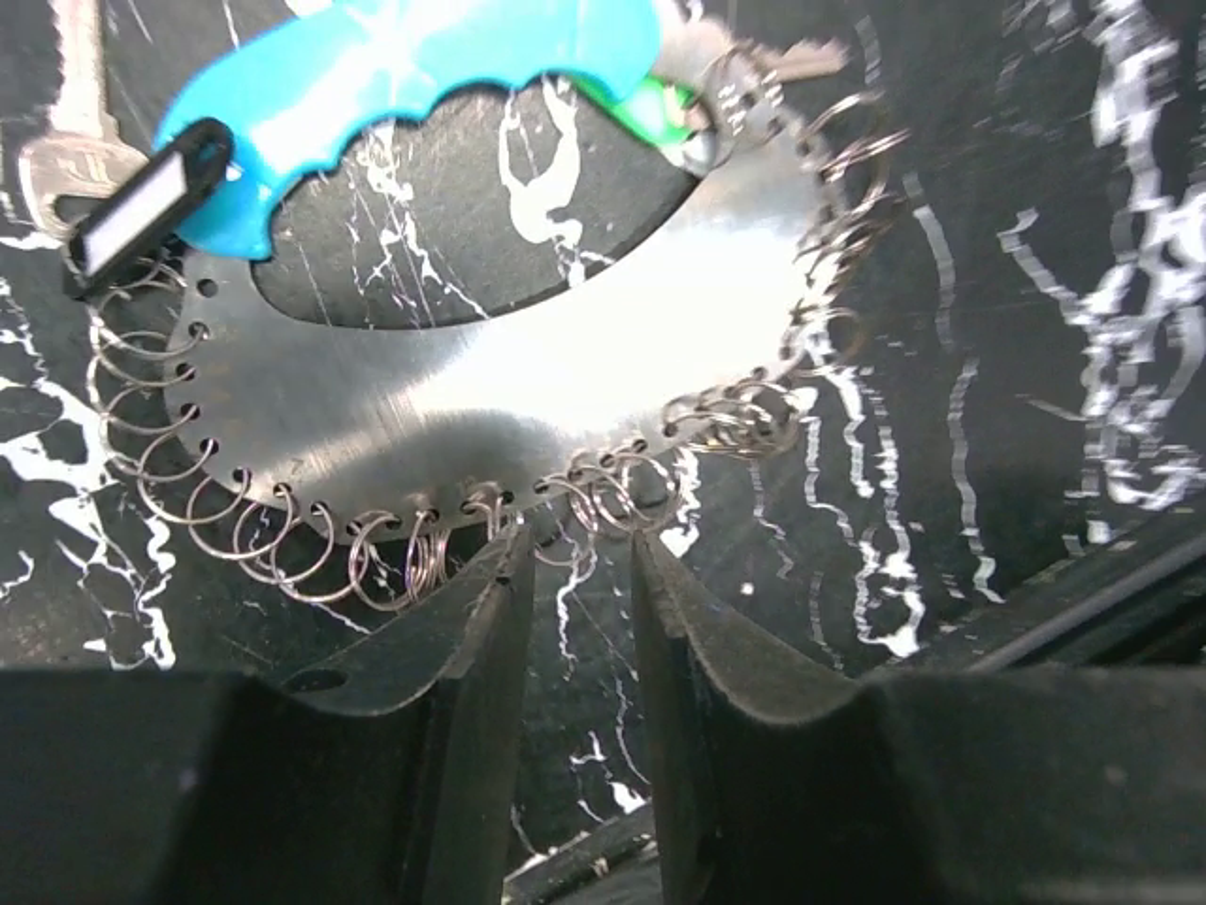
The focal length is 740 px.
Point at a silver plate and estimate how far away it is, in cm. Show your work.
Pixel: (366, 419)
Edge pixels: (198, 417), (799, 290)
Size in pixels = √((799 − 198)² + (417 − 290)²) = 614 px
Actual size ≈ 15.4 cm
Distance = focal length × actual size / size in pixels = 740 × 15.4 / 614 = 18.6 cm
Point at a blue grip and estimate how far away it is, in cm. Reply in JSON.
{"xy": [345, 66], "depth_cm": 15.6}
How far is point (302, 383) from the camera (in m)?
0.172
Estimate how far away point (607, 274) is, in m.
0.185
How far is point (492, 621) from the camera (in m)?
0.095
